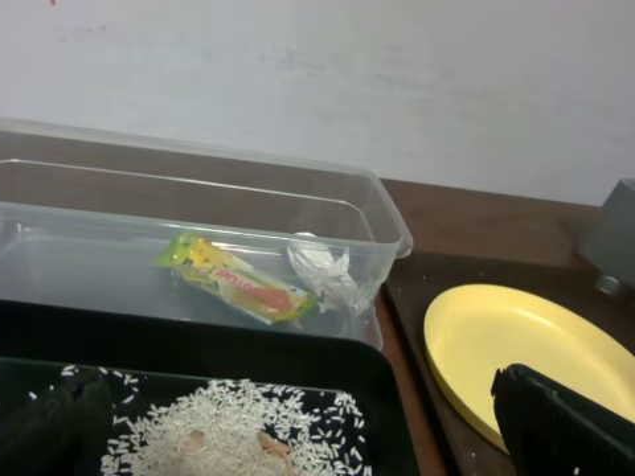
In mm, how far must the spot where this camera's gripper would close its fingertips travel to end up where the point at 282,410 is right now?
193

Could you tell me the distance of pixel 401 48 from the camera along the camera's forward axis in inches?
21.71

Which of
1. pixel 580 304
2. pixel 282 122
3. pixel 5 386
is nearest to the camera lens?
pixel 5 386

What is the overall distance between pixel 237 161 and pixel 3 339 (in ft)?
0.679

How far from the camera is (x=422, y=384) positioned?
314mm

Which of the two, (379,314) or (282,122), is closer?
(379,314)

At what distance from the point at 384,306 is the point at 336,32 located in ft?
1.138

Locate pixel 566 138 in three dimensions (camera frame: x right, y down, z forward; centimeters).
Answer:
(37.3, -15.0, 65.5)

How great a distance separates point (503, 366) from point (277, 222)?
0.733 feet

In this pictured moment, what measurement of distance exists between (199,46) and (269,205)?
0.263m

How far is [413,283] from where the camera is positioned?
42.3 centimetres

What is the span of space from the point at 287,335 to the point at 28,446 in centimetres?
20.9

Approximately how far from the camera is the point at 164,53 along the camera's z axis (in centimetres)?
51.2

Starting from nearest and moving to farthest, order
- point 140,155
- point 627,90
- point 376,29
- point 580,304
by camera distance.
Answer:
point 140,155, point 580,304, point 376,29, point 627,90

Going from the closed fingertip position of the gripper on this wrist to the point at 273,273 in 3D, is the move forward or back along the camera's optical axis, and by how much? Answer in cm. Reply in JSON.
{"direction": "forward", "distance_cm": 18.0}

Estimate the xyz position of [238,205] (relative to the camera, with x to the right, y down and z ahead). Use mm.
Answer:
(-70, -29, 378)

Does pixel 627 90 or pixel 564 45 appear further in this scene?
pixel 627 90

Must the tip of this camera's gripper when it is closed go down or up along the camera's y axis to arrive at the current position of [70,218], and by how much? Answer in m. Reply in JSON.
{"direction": "up", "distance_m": 0.044}

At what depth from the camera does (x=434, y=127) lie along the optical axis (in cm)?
61.5

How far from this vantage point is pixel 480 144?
640 mm

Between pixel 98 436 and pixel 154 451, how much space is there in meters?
0.165

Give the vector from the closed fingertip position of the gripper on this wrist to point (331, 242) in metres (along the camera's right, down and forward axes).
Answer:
(0.013, -0.031, 0.168)

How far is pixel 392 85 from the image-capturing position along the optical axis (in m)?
0.574

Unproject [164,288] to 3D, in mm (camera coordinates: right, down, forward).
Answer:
(-98, 33, 271)

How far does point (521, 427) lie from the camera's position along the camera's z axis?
0.262ft

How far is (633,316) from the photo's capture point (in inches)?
17.87

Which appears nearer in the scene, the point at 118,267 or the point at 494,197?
the point at 118,267
